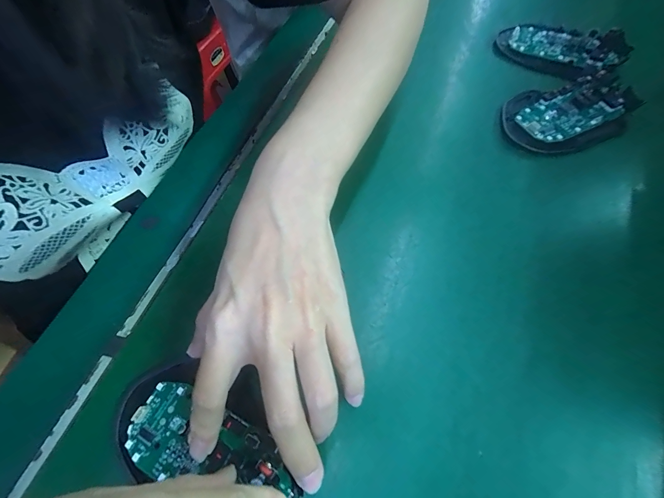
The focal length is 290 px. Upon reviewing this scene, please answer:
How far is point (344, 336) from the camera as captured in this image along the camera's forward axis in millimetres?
146

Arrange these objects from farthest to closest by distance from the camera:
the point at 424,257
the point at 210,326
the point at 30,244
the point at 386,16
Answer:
the point at 424,257 → the point at 386,16 → the point at 30,244 → the point at 210,326

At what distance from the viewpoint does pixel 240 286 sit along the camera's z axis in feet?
0.442

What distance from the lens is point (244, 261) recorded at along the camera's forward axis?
0.452ft

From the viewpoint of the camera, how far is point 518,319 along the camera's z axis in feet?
1.559

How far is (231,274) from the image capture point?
0.137 meters

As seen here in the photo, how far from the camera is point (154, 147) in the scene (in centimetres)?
20.2

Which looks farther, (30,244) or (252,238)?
(30,244)

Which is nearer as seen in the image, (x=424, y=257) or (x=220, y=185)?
(x=220, y=185)

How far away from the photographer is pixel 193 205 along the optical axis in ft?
0.784

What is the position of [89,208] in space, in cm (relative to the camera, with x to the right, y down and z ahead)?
(-16.0, -2.7, 18.8)

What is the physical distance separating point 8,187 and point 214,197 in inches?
4.53

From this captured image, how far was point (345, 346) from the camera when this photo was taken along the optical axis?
14.6 cm

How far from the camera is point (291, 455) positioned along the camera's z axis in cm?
13.2

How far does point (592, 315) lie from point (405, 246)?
0.965 ft

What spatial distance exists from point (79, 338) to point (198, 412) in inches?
5.65

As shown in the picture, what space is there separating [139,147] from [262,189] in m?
0.115

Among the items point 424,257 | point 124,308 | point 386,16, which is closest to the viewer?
point 386,16

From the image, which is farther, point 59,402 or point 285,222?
point 59,402

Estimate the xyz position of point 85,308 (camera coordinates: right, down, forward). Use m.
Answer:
(-0.191, 0.046, 0.220)

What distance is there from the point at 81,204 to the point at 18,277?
0.186 feet

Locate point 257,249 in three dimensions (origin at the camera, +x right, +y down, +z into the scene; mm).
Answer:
(-36, 0, 139)

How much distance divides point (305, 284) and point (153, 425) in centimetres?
12.6
